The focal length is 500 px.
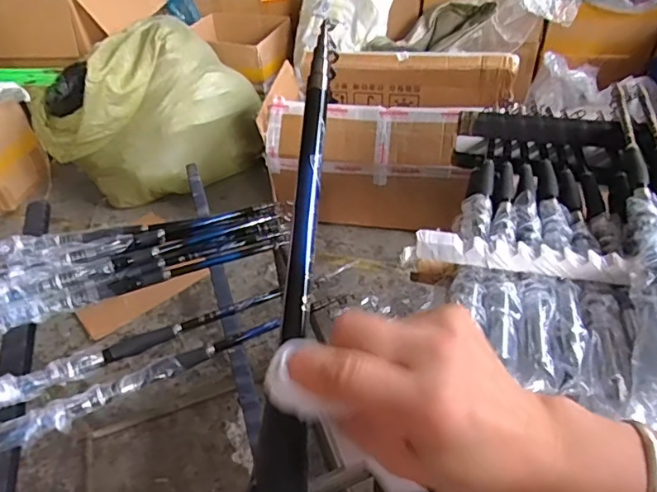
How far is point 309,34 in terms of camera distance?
72.47 inches

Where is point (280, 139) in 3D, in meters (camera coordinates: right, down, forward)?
(-0.142, -0.317, 1.486)

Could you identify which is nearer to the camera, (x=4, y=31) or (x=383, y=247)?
(x=383, y=247)

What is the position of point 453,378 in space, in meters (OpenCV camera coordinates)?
(0.052, 0.055, 0.210)

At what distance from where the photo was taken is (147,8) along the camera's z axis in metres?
2.132

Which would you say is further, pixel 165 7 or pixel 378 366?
pixel 165 7

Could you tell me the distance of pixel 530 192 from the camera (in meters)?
0.744

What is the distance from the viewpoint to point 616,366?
21.76 inches

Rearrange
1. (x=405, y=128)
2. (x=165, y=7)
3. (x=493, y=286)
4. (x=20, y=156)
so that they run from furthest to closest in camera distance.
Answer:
(x=165, y=7) → (x=20, y=156) → (x=405, y=128) → (x=493, y=286)

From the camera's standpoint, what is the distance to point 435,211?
1485mm

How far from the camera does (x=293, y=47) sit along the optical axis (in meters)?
1.966

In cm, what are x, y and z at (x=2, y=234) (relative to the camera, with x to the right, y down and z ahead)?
(-108.5, -4.0, 167.1)

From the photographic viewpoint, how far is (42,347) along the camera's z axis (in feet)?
4.453

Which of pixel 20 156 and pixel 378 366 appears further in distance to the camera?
pixel 20 156

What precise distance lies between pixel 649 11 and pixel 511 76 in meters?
0.489

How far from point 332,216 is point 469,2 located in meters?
0.837

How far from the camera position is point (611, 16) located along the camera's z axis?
1.630 meters

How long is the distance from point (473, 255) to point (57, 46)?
6.247 feet

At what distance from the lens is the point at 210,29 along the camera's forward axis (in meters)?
2.192

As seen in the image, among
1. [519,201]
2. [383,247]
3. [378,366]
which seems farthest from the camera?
[383,247]

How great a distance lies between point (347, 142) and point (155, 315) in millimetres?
741

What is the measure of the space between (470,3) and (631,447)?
169.2 cm

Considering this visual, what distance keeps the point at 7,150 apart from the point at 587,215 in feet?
5.801
